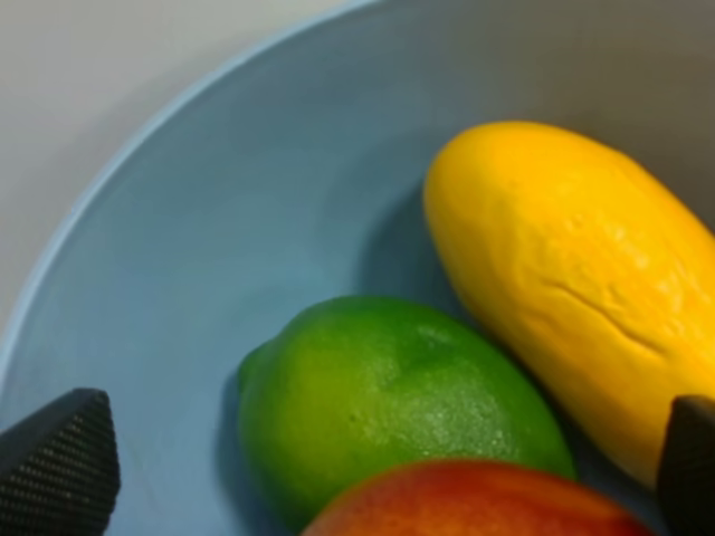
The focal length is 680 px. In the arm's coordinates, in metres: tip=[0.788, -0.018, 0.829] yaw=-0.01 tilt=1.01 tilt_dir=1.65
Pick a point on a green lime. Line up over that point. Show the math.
Green lime: at (392, 390)
Going straight down, the gripper lands at: (395, 474)
Error right in the picture ≈ 0.000 m
Error up in the picture ≈ 0.018 m
Picture right, in the arm's axes = (cos(yaw), sin(yaw)) = (cos(-0.01), sin(-0.01)) = (1.000, -0.010)
Picture up, in the arm's axes = (-sin(yaw), cos(yaw)) = (0.010, 1.000)
Move = error right × picture right + error up × picture up = 0.000 × (1.000, -0.010) + 0.018 × (0.010, 1.000) = (0.000, 0.018) m
Goal = tip + move = (0.788, -0.018) + (0.000, 0.018) = (0.788, 0.000) m
Length of the move = √(0.000² + 0.018²) = 0.018 m
Lined up before the move (within 0.02 m)? 0.018 < 0.02, so yes
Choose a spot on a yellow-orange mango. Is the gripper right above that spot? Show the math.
Yellow-orange mango: at (569, 279)
Going straight down, the gripper lands at: (395, 474)
Error right in the picture ≈ 0.042 m
Error up in the picture ≈ 0.040 m
Picture right, in the arm's axes = (cos(yaw), sin(yaw)) = (cos(-0.01), sin(-0.01)) = (1.000, -0.010)
Picture up, in the arm's axes = (-sin(yaw), cos(yaw)) = (0.010, 1.000)
Move = error right × picture right + error up × picture up = 0.042 × (1.000, -0.010) + 0.040 × (0.010, 1.000) = (0.042, 0.040) m
Goal = tip + move = (0.788, -0.018) + (0.042, 0.040) = (0.830, 0.022) m
Length of the move = √(0.042² + 0.040²) = 0.058 m
Lined up (within 0.02 m)? 0.058 ≥ 0.02, so no
